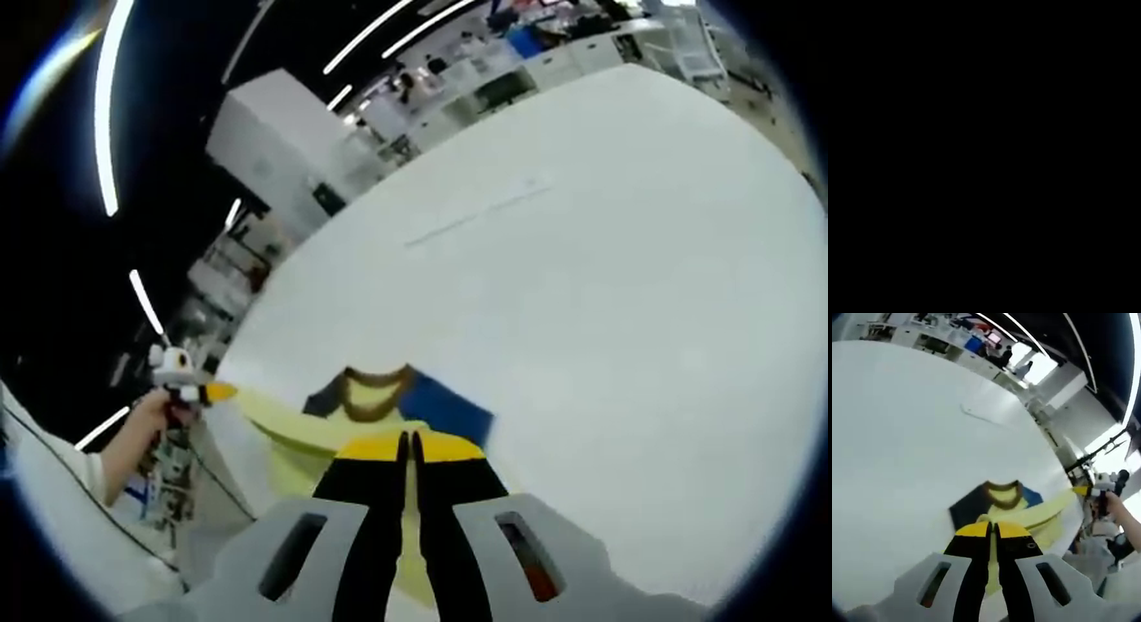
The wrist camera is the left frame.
What's the distance to the point at column 341, row 154 from the camera position?
A: 2.410 m
B: 5.129 m
C: 10.916 m
Answer: A
How far is it from the brown collar at pixel column 373, row 389 over to the point at column 341, row 154?
A: 4.160 m
B: 6.295 m
C: 2.749 m
D: 9.525 m
Answer: C
camera to the brown collar at pixel column 373, row 389 distance pls
A: 0.333 m
B: 0.228 m
C: 0.487 m
D: 0.710 m
Answer: A
So how far is the point at column 351, row 175 from the point at column 468, row 208?
A: 1.621 m
B: 4.444 m
C: 2.684 m
Answer: C
Quick one: the point at column 351, row 175 or the point at column 468, row 208, which is farther out from the camera?
A: the point at column 468, row 208
B: the point at column 351, row 175
Answer: B
Is the gap between the camera and the point at column 481, row 415 smaller than 0.27 m?
A: Yes
B: No
Answer: A
Which has more distance from the camera: the point at column 412, row 86 or the point at column 455, row 449?
A: the point at column 455, row 449
B: the point at column 412, row 86
Answer: B
I'd like to know the distance between the point at column 455, row 449 and the point at column 640, row 370.
A: 0.049 m
B: 0.089 m
C: 0.027 m
D: 0.164 m
Answer: D
